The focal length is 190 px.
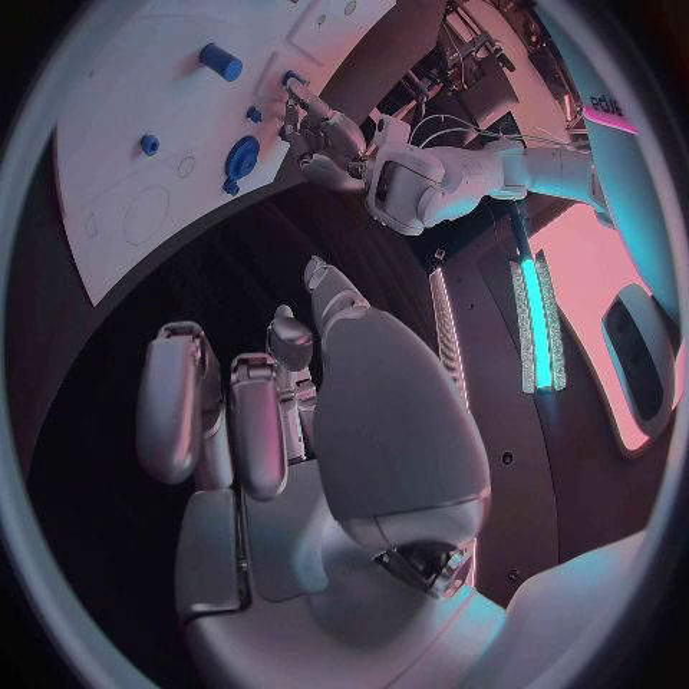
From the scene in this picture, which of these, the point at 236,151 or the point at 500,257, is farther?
the point at 500,257

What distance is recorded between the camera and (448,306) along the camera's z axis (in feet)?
7.348

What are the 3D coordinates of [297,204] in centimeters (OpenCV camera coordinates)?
(-22.0, -59.9, 92.7)

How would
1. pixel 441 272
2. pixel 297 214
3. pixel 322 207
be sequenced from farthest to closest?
pixel 441 272 → pixel 322 207 → pixel 297 214

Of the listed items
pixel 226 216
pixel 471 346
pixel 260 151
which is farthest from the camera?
pixel 471 346

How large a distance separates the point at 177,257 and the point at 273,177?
249 mm

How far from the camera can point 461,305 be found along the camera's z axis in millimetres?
2046

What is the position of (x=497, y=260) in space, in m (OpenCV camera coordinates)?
(1.959, -0.826, 1.846)

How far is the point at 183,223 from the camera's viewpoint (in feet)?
0.667

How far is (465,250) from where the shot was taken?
2.523 m

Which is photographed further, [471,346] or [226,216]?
[471,346]

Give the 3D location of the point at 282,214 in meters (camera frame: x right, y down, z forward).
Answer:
(-0.255, -0.465, 0.778)

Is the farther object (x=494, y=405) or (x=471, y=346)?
(x=471, y=346)

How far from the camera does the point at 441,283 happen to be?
2.630 meters

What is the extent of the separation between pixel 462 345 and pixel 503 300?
0.581 metres

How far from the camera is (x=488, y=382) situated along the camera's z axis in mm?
1300

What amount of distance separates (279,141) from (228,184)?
122 millimetres

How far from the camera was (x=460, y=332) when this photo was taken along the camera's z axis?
1.848 m

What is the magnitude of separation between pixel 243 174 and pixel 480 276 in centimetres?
264.1

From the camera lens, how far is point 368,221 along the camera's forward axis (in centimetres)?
176.4

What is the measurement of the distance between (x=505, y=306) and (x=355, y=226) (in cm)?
157.6

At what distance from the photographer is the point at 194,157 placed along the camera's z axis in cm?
14.5

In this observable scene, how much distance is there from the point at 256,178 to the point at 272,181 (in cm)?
7.5
